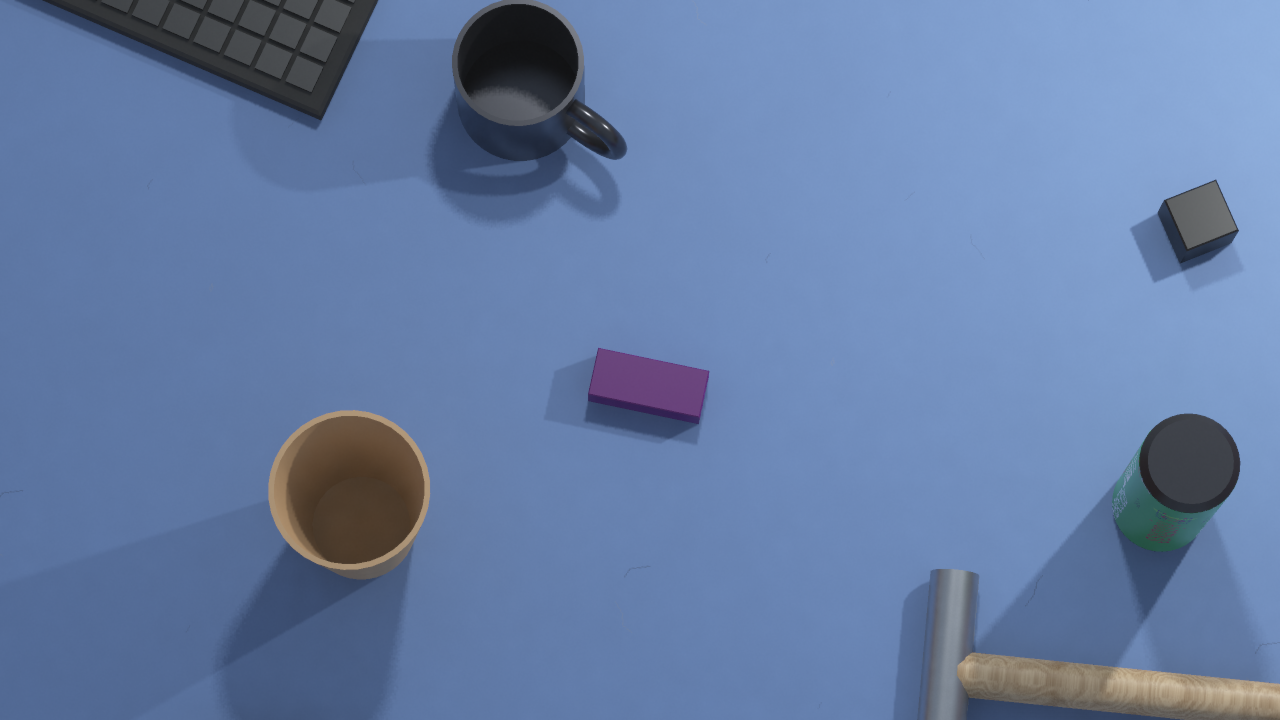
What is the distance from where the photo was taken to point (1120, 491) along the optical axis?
7.642 feet

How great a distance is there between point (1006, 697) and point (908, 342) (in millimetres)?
208

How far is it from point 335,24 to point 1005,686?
526mm

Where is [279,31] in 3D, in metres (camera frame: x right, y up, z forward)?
(-0.203, 0.185, 2.409)

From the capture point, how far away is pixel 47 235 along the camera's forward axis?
240.1 centimetres

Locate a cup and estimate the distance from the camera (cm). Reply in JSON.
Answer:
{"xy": [350, 493], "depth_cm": 236.8}

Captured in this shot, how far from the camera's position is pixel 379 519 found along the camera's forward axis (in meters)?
2.37

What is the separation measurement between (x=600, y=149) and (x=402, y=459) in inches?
8.56

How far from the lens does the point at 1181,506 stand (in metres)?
2.24

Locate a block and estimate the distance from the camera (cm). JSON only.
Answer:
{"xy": [1197, 221], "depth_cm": 237.4}

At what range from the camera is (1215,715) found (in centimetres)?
232.9

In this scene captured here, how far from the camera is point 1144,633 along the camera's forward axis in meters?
2.36

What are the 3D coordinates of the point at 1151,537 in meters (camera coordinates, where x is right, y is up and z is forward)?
(0.278, -0.096, 2.329)

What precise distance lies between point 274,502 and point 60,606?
174 mm

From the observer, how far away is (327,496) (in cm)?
236.8

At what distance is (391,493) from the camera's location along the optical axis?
7.771 ft
